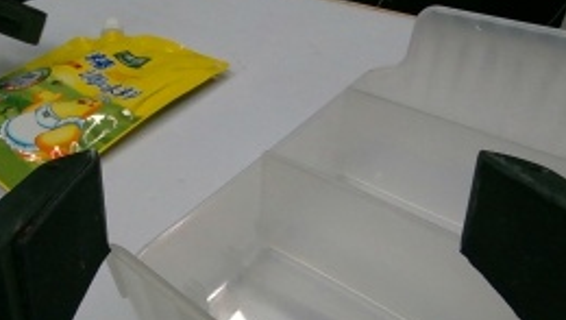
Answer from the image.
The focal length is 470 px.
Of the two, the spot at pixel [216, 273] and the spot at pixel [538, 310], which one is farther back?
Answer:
Probably the spot at pixel [216, 273].
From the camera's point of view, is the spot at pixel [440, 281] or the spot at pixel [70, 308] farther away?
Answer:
The spot at pixel [440, 281] sits farther back.
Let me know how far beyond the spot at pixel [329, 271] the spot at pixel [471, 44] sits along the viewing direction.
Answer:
4 cm, approximately.
